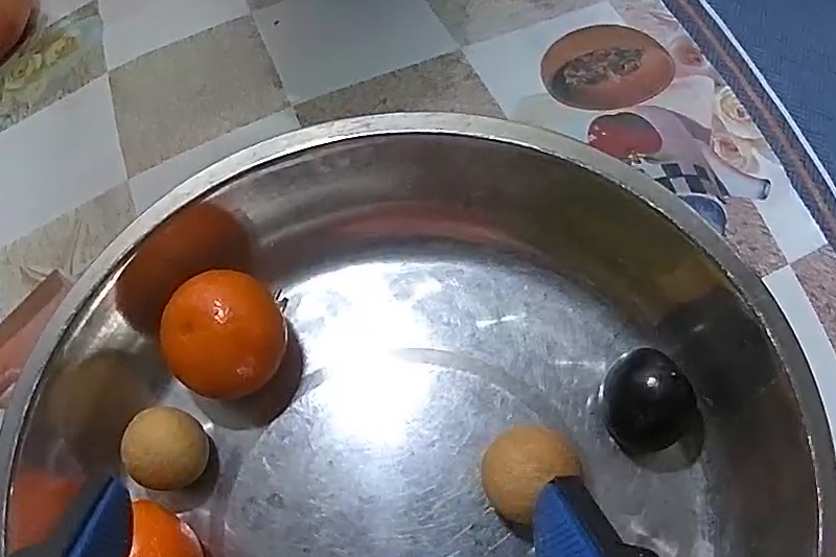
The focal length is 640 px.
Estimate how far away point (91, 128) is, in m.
0.242
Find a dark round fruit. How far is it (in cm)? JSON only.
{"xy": [648, 400], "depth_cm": 14.9}
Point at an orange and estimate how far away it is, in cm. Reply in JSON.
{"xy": [225, 332], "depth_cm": 17.0}
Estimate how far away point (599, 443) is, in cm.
16.9
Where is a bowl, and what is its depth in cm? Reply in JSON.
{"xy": [610, 242], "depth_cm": 16.7}
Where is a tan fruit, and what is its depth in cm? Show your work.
Location: (165, 447)
Edge pixels: (120, 448), (211, 448)
Size in pixels = 211 - 120 = 91 px
Real size ≈ 2.7 cm
Depth = focal length · real size / size in pixels = 640 · 2.7 / 91 = 19.0 cm
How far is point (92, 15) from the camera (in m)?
0.269
